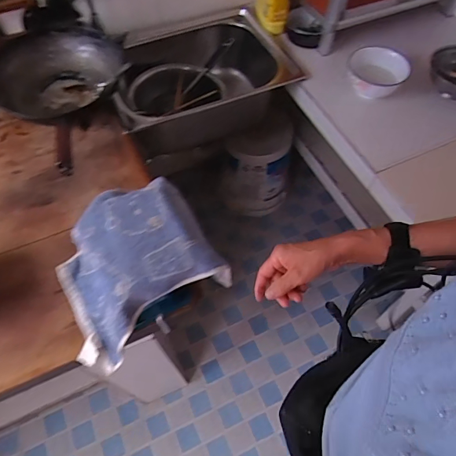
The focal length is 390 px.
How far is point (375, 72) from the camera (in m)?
0.997
